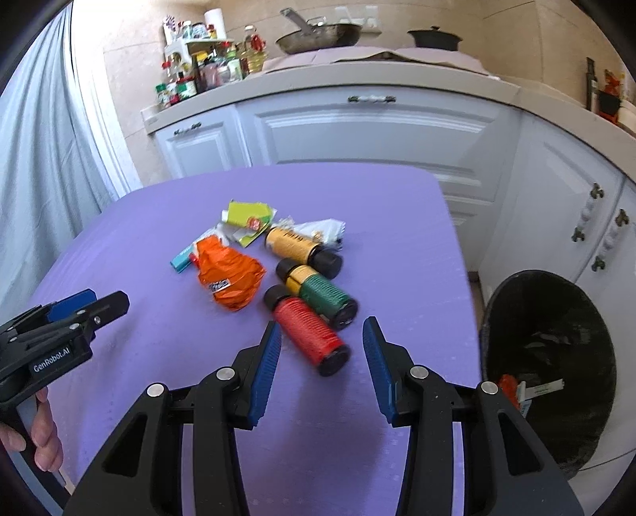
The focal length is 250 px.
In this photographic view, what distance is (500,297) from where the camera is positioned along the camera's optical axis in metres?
0.236

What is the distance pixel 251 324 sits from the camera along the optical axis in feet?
0.549

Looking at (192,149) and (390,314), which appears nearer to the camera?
(390,314)

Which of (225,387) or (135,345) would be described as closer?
(225,387)

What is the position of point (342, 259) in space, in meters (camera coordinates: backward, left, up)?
(-0.186, -0.016, 0.006)

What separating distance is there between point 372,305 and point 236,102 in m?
0.696

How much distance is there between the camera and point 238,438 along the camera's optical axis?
0.357 feet

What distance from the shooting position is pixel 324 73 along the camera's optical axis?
1.496ft

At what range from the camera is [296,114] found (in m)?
0.569

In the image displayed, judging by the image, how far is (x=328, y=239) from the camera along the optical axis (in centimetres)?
20.1

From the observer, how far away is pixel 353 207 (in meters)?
0.260

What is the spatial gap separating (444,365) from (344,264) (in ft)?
0.364

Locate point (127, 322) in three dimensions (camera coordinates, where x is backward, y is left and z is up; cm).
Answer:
(-17.8, 18.8, -5.4)

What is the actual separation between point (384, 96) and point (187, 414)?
65.9 centimetres

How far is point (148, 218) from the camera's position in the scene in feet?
1.091

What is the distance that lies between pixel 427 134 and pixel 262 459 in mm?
693

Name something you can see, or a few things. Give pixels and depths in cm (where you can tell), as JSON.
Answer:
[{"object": "red bottle", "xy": [307, 335], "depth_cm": 13.2}, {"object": "black bin", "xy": [557, 357]}]

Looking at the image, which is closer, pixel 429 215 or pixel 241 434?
pixel 241 434
